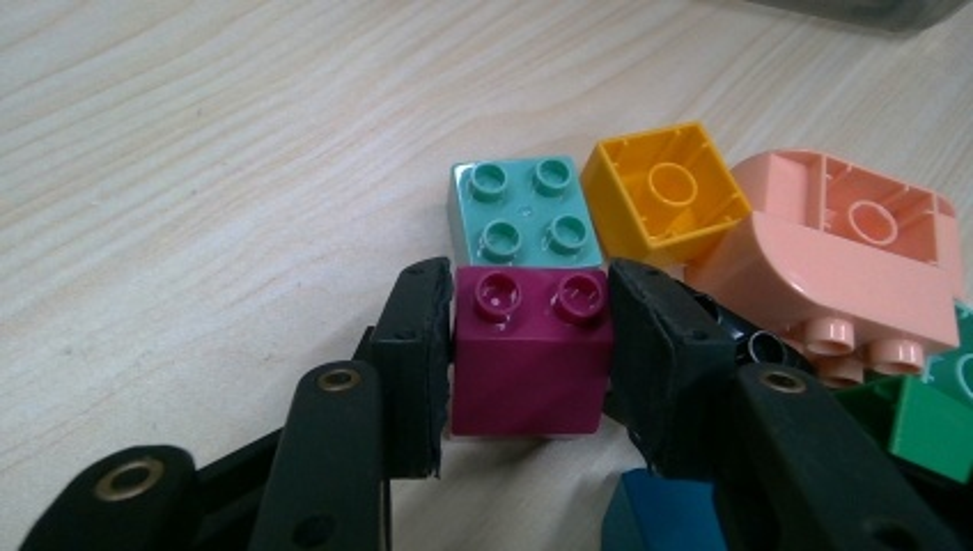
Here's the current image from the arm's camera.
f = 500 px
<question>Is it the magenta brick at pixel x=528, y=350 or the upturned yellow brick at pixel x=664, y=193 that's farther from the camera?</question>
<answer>upturned yellow brick</answer>
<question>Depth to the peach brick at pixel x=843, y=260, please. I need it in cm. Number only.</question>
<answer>11.0</answer>
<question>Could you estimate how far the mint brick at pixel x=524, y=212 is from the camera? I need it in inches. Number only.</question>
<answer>4.7</answer>
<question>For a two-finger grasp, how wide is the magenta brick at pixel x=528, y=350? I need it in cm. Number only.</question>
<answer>2.6</answer>
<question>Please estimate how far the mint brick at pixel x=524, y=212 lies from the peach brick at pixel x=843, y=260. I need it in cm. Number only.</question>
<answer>7.2</answer>
